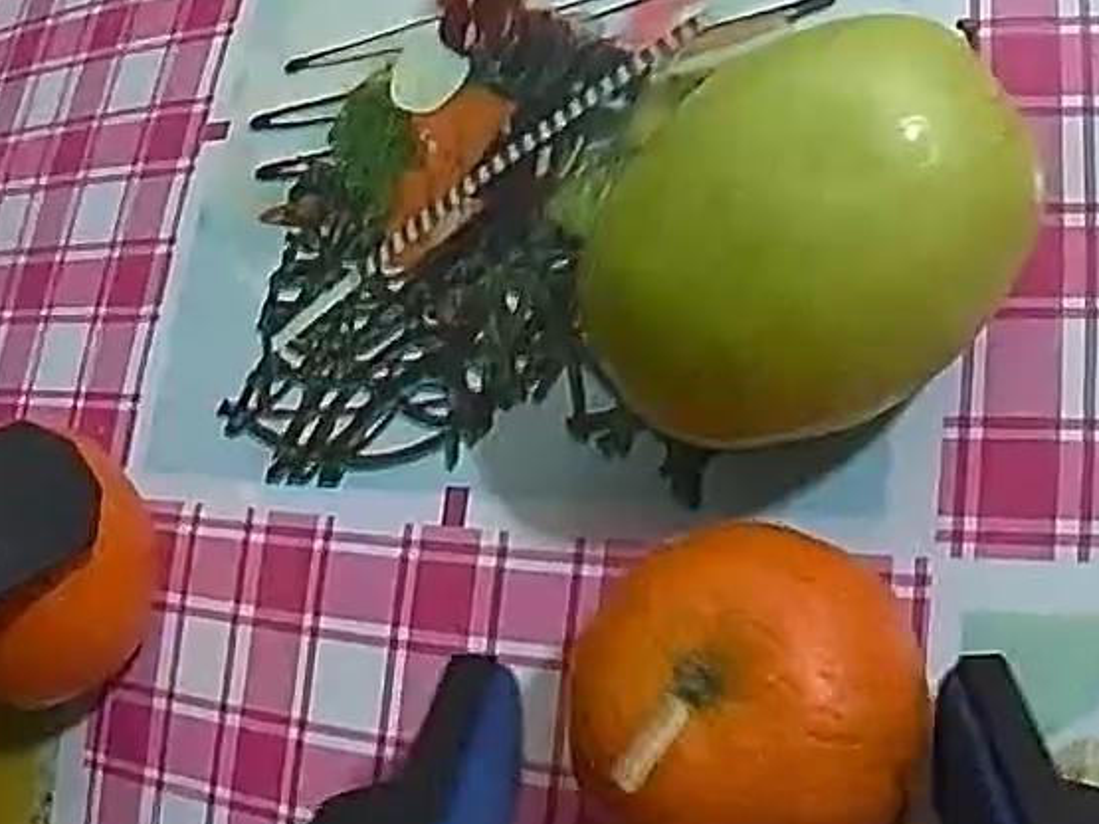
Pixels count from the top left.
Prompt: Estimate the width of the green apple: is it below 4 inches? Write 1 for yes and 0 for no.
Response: 1

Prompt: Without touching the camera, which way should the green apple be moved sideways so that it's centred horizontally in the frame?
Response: left

